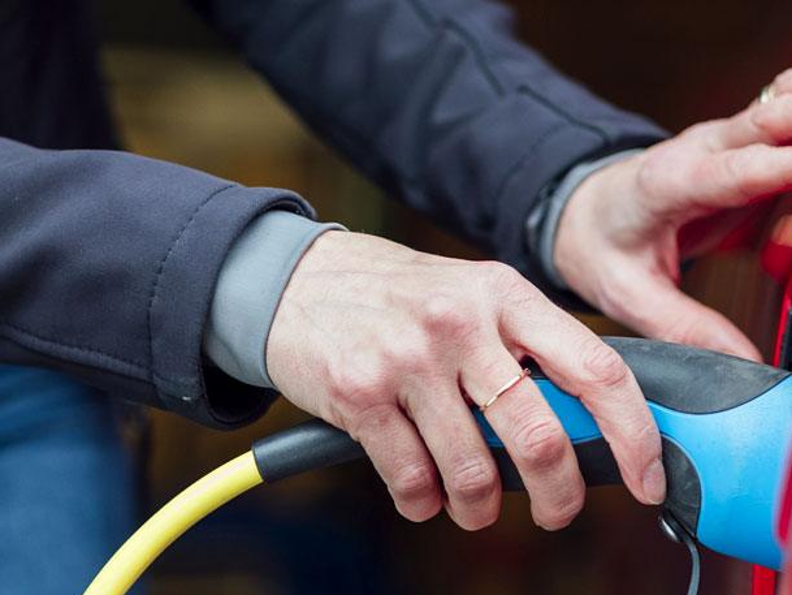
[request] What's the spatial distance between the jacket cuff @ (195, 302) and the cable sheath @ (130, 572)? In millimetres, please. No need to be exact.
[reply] 116 mm
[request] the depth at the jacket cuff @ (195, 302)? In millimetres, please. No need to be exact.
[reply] 792 mm
